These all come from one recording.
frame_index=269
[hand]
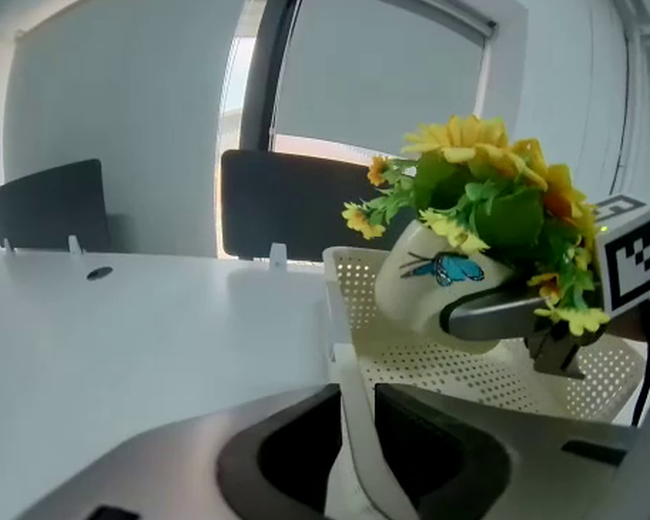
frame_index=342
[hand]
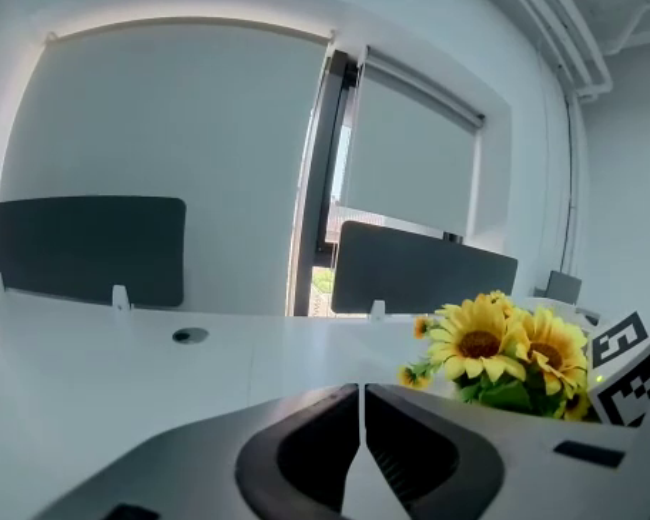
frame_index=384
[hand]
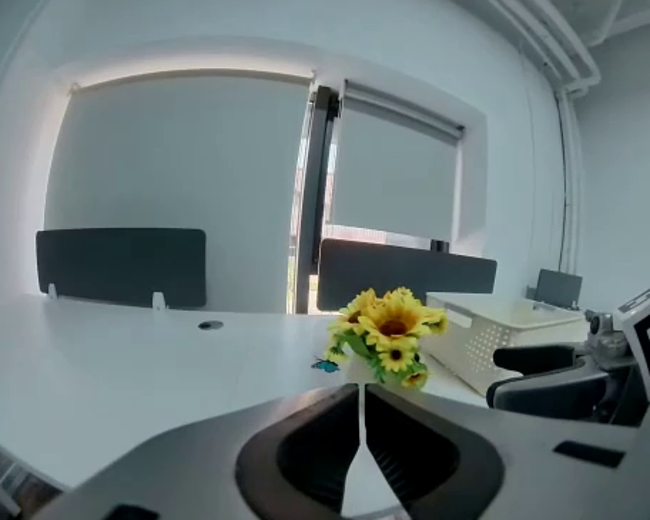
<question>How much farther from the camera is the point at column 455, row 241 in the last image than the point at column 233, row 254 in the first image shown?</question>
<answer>53.5 cm.</answer>
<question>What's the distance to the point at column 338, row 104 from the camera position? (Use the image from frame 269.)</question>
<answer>Roughly 60.3 cm.</answer>
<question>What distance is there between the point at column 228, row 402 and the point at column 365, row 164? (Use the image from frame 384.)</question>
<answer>Roughly 96.9 cm.</answer>
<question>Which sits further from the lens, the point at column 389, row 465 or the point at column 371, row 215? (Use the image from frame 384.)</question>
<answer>The point at column 371, row 215.</answer>
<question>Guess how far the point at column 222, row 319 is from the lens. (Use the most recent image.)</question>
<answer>Roughly 58.3 cm.</answer>
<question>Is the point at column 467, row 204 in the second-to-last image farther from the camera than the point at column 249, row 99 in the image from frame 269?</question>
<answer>Yes.</answer>
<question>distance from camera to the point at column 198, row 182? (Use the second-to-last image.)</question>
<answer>Roughly 58.3 cm.</answer>
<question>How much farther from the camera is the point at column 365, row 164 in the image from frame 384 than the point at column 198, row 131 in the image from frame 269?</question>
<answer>37.5 cm.</answer>
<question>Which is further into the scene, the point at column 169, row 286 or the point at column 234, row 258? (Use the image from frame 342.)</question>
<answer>The point at column 234, row 258.</answer>
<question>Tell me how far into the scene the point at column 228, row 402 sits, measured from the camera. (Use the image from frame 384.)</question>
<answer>Roughly 26.1 cm.</answer>
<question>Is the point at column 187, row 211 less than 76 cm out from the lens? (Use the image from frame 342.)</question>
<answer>Yes.</answer>
